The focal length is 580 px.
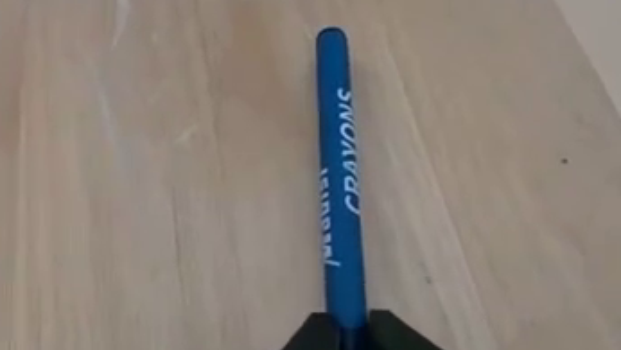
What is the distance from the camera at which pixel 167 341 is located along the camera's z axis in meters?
0.106

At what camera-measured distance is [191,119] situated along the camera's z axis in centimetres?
13.3

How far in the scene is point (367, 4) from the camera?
0.153 meters

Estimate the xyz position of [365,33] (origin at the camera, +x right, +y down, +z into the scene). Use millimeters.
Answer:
(13, -34, 147)

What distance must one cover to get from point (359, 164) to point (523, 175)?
3.5 centimetres

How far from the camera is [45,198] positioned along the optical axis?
12.2 cm

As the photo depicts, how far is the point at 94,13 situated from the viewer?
0.150 metres

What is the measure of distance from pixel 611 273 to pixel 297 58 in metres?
0.083

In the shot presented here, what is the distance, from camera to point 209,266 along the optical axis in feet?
0.374

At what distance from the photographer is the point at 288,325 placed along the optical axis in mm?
108

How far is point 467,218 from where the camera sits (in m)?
0.121

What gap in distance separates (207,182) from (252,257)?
2.0 centimetres

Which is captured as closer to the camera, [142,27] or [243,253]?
[243,253]

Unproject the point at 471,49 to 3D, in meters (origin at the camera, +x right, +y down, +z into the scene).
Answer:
(0.038, -0.030, 0.145)

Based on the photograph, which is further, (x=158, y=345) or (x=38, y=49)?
(x=38, y=49)

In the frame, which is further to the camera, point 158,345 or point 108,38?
point 108,38
